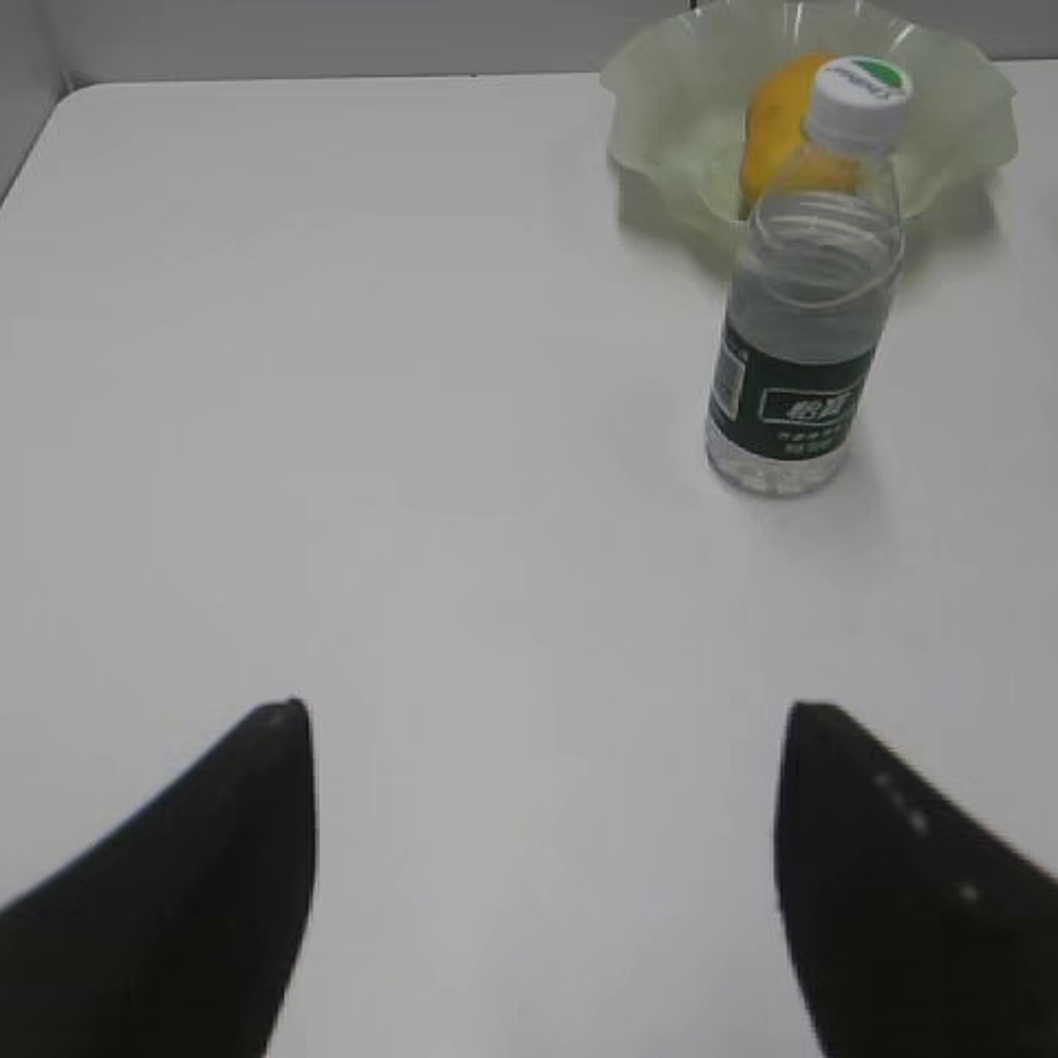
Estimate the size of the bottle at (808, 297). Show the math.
Physical size ≈ 16.7 cm
Opposite edges: (756, 490), (873, 60)
Apparent size = √((873 - 756)² + (490 - 60)²) = 446 px
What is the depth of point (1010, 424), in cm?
47.2
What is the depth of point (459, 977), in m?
0.33
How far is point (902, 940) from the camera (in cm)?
8.5
